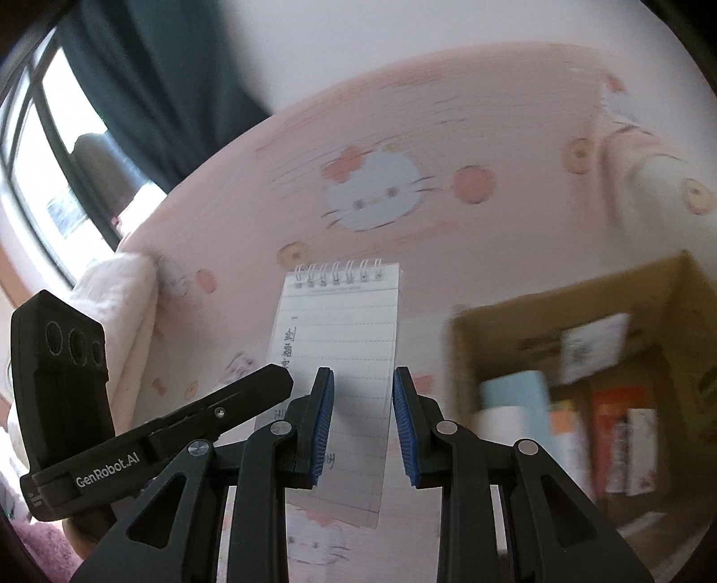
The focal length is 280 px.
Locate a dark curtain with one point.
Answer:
(148, 67)

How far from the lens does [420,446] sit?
70 millimetres

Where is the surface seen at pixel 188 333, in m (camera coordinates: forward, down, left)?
(0.686, 0.097, 0.492)

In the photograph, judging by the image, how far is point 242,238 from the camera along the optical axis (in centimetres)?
50.3

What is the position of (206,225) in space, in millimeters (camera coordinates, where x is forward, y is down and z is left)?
(504, -158, 321)

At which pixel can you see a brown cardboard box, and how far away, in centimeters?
(583,359), 20.4 centimeters

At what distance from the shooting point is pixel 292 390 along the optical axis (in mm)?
127

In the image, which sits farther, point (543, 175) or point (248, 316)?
point (248, 316)

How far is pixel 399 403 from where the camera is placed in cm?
9.4

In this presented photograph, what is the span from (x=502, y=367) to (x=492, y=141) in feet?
1.093

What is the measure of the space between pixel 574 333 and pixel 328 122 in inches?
16.95

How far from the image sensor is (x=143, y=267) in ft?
1.695

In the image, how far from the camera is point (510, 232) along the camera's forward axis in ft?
1.288

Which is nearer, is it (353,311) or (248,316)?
(353,311)

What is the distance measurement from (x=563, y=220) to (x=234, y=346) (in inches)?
29.59

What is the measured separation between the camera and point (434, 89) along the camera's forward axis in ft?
1.022

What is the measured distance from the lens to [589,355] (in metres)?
0.200

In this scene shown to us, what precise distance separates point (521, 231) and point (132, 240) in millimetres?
916
